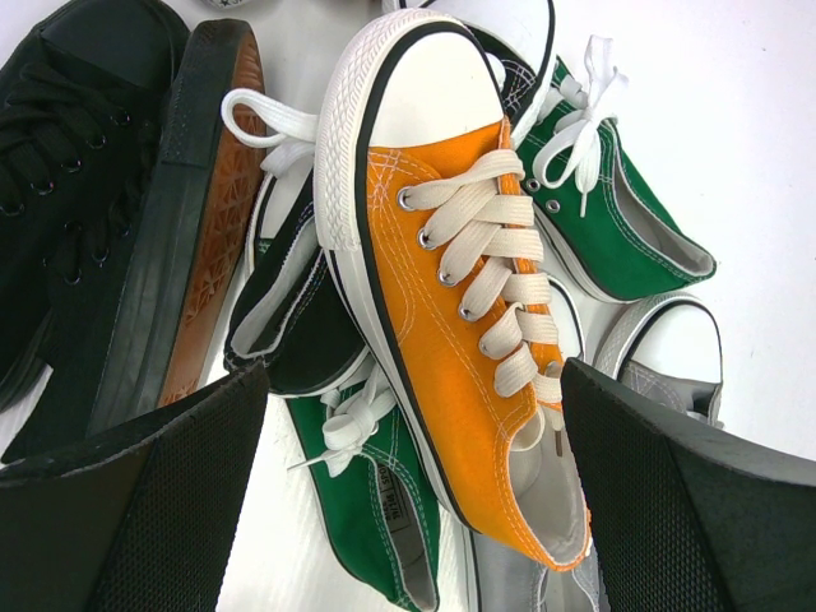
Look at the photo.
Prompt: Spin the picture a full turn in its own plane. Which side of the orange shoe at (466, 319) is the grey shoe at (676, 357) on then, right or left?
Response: right

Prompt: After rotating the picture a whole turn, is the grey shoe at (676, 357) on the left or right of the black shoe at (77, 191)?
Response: right

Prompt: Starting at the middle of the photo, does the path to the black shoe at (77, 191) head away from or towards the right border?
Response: away from

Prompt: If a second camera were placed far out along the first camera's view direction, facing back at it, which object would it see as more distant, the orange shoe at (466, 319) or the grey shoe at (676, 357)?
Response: the orange shoe

